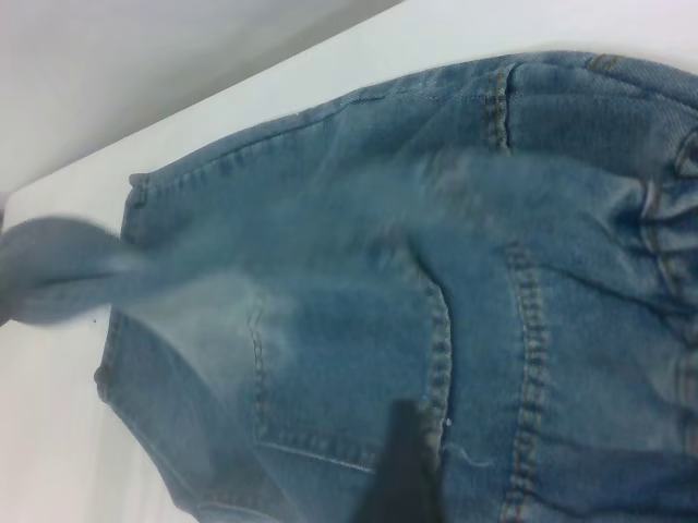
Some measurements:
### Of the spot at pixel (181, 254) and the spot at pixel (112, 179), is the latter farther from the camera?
yes

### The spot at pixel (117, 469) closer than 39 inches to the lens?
yes

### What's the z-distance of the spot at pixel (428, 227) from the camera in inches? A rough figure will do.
about 13 inches

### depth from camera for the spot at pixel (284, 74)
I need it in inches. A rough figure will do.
about 18 inches

